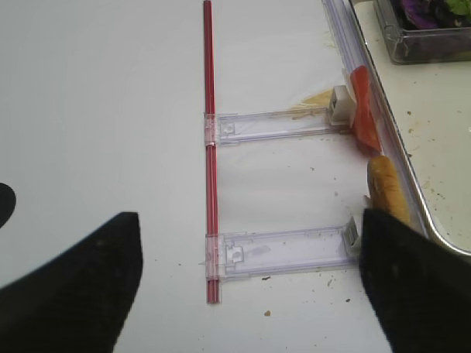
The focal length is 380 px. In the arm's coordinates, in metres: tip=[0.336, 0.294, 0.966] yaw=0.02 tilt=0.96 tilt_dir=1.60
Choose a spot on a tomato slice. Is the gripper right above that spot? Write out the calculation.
Tomato slice: at (364, 125)
Going straight down, the gripper lands at: (252, 335)
Error right in the picture ≈ 0.108 m
Error up in the picture ≈ 0.173 m
Picture right, in the arm's axes = (cos(yaw), sin(yaw)) = (cos(0.02), sin(0.02)) = (1.000, 0.020)
Picture up, in the arm's axes = (-sin(yaw), cos(yaw)) = (-0.020, 1.000)
Move = error right × picture right + error up × picture up = 0.108 × (1.000, 0.020) + 0.173 × (-0.020, 1.000) = (0.105, 0.175) m
Goal = tip + move = (0.336, 0.294) + (0.105, 0.175) = (0.441, 0.469) m
Distance to move = √(0.105² + 0.175²) = 0.204 m
Lined up (within 0.02 m)? 0.204 ≥ 0.02, so no
